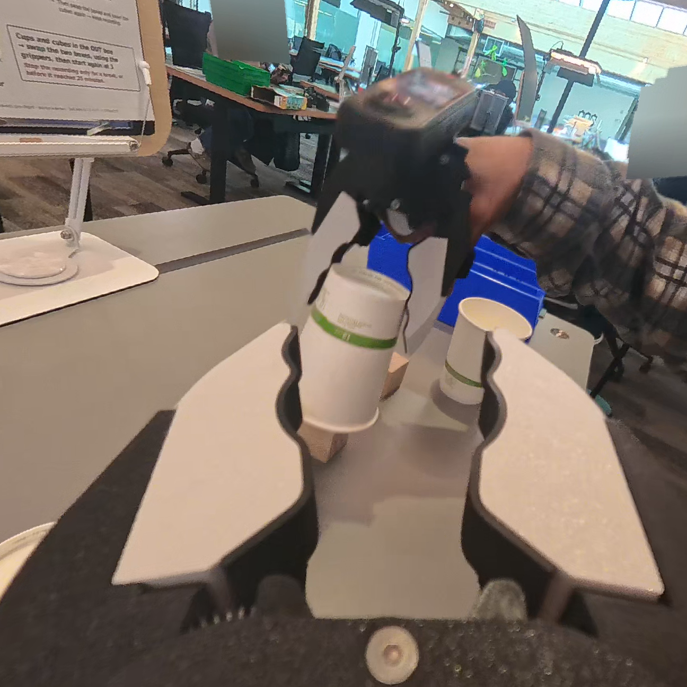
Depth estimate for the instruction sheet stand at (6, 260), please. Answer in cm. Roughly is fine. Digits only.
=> 55
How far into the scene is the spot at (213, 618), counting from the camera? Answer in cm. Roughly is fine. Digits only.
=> 6
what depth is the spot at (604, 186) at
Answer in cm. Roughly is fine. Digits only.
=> 31
